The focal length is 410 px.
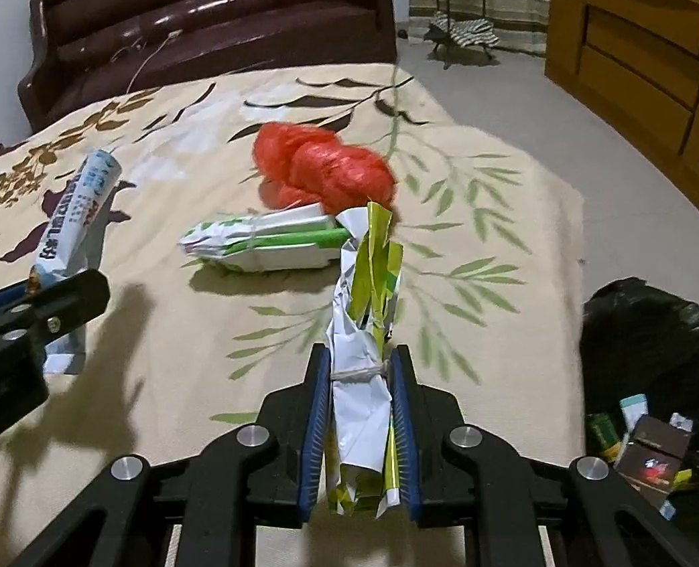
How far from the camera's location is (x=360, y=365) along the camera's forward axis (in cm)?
10.6

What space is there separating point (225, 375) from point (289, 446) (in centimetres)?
9.7

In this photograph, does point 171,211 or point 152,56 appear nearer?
point 171,211

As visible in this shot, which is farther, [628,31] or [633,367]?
[628,31]

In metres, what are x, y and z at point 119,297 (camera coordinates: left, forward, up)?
(0.125, 0.201, -0.009)

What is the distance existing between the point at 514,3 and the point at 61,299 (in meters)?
2.416

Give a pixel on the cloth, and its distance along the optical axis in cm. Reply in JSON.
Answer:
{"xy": [201, 360], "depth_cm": 17.2}

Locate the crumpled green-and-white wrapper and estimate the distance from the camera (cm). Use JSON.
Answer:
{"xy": [364, 353], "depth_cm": 10.8}

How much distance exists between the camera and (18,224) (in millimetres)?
269

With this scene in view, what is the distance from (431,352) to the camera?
6.27 inches

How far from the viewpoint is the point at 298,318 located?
0.599 ft

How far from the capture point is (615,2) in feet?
3.320

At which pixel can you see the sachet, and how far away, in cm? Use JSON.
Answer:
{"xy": [76, 220], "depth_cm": 14.1}

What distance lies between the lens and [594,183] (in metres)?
1.133

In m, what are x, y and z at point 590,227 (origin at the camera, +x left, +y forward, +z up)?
(-0.671, 1.011, 0.149)

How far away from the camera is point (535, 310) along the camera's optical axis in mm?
167

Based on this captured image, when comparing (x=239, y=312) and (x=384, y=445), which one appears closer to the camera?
(x=384, y=445)

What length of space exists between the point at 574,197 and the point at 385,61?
76.14 inches

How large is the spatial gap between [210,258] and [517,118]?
5.223 feet

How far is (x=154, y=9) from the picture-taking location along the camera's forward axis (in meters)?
1.672
